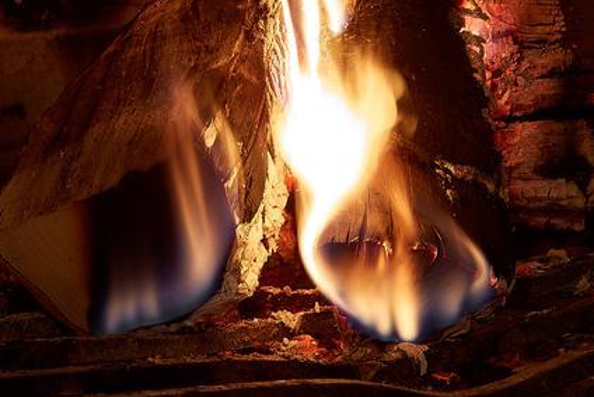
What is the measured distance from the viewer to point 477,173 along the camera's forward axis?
5784 millimetres

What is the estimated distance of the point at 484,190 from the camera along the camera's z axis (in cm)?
576

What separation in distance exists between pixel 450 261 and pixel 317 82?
0.60 meters

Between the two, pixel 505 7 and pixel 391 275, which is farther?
pixel 505 7

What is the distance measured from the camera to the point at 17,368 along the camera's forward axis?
5244 millimetres

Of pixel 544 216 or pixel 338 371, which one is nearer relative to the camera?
pixel 338 371

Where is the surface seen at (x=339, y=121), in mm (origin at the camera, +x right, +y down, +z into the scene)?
(77, -138, 5960)

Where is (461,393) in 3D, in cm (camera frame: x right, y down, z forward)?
(25, 30, 507)

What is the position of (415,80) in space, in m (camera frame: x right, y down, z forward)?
(0.21, -0.21, 5.94)

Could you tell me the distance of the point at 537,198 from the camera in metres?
6.46

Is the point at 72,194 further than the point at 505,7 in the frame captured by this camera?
No

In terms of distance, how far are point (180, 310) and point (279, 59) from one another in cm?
65

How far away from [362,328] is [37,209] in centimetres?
58

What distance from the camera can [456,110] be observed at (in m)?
5.90

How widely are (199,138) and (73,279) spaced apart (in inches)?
12.3

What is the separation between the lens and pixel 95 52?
7.17 meters

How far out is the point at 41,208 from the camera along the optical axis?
5498 mm

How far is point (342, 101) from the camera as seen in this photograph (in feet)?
19.6

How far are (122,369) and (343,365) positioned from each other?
0.42m

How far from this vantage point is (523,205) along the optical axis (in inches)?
255

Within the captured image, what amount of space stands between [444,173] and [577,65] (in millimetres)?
930
